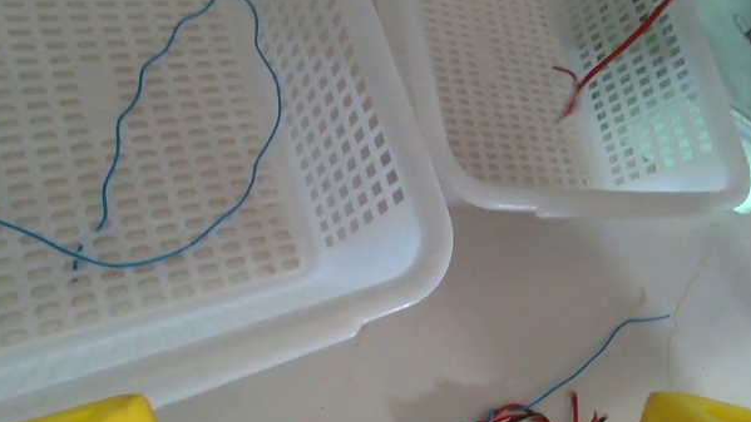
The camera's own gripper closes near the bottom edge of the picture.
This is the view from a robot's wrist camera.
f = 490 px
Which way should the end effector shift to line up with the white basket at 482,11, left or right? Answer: To reach the white basket at 482,11, the hand has to go right.
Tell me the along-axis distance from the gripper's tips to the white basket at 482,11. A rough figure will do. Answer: The forward offset of the white basket at 482,11 from the gripper's fingertips along the approach axis is 41 cm.
